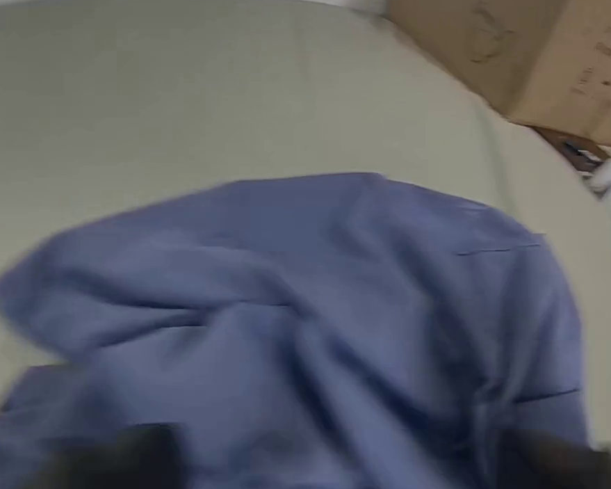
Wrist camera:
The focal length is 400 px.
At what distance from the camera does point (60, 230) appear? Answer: roughly 27.4 centimeters
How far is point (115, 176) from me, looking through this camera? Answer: roughly 33.2 centimeters
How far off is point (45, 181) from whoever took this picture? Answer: roughly 31.0 centimeters
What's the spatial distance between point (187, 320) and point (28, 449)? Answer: roughly 12.4 centimeters
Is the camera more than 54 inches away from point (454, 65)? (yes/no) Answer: no
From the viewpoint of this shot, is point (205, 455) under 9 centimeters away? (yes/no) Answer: no
